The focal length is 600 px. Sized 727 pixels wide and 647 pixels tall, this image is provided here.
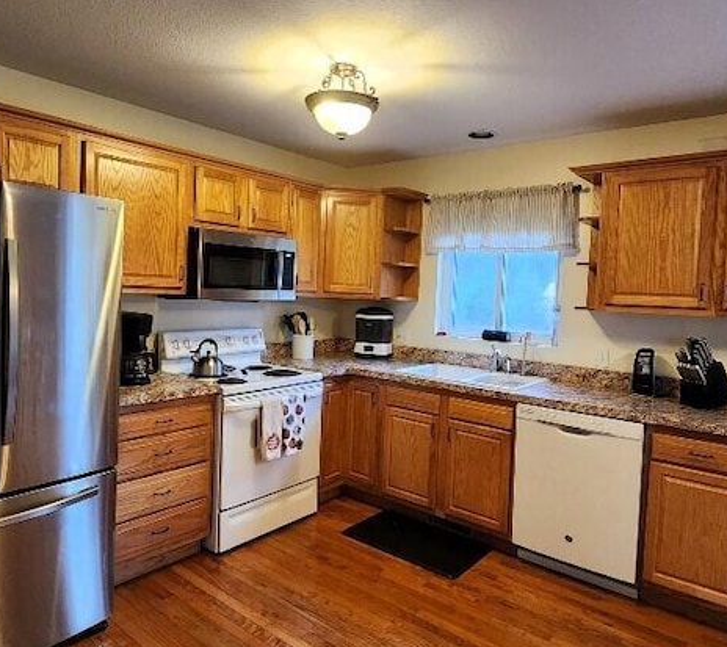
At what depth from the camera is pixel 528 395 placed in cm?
315

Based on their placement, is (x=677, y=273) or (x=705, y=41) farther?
(x=677, y=273)

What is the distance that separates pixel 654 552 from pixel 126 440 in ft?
8.12

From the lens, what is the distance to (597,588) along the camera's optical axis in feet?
9.54

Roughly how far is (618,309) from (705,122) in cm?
107

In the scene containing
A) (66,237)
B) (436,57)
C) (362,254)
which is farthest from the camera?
(362,254)

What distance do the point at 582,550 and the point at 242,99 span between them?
2.91 m

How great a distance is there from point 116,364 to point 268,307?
189cm

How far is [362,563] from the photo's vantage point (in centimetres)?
307

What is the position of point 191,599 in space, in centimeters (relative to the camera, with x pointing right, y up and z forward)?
(-78, -126, 263)

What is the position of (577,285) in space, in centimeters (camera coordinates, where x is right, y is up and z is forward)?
(131, 22, 371)

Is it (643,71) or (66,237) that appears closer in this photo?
(66,237)

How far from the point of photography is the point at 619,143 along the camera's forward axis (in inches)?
139

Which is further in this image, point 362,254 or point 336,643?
point 362,254

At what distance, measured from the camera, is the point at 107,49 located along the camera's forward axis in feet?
8.62

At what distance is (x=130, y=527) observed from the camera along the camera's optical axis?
2710 mm

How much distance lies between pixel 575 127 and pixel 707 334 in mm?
1378

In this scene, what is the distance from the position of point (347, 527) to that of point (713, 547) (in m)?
1.91

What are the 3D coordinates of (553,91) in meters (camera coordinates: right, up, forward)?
(0.91, 1.11, 2.99)

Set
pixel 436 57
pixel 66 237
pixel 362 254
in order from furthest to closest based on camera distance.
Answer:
pixel 362 254 → pixel 436 57 → pixel 66 237

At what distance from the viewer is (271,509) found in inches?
132

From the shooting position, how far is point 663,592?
8.92 ft

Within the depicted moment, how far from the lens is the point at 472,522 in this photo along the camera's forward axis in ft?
11.1
